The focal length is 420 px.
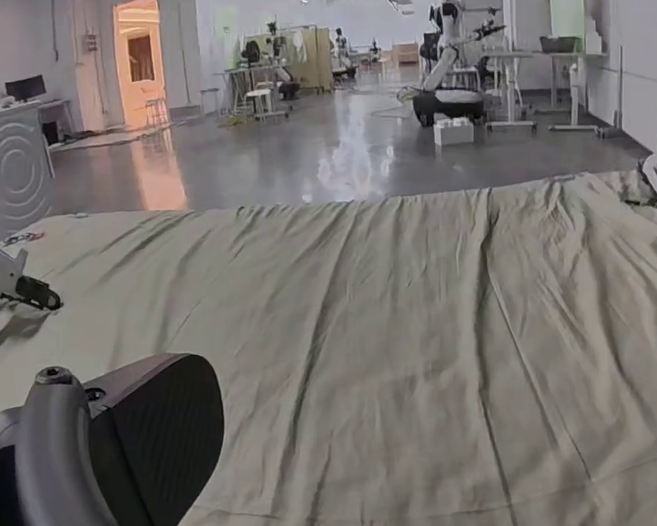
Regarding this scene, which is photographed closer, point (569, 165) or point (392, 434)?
point (392, 434)

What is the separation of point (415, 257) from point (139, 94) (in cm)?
752.8

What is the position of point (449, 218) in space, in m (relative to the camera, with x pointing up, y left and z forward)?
(0.088, -0.244, 0.820)

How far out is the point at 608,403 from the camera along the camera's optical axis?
35.3 cm

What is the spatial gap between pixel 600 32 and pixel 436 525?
3.94 metres

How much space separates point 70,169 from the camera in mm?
4618

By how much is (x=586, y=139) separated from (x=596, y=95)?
69.8 centimetres

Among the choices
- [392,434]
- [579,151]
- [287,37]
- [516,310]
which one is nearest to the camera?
[392,434]

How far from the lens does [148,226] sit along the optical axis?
1.02 m

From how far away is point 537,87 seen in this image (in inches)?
174.28

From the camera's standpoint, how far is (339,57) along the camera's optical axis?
20.417 ft

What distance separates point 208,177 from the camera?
3492 mm

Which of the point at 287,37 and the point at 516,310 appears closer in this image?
the point at 516,310

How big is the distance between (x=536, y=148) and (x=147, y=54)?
263.17 inches

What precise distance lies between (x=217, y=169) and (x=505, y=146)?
250.4 cm

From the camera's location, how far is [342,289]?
65.6 cm

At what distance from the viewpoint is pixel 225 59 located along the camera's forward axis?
653.2cm

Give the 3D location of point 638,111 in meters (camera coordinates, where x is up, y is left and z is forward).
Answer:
(1.027, -2.207, 2.277)

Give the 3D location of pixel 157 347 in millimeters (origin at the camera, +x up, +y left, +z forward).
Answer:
(-126, 246, 579)

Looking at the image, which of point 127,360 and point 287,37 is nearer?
point 127,360

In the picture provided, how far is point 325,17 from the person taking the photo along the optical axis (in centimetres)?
627.3

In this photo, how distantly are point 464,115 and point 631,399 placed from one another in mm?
3690

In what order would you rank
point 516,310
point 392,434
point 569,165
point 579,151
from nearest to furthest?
1. point 392,434
2. point 516,310
3. point 569,165
4. point 579,151
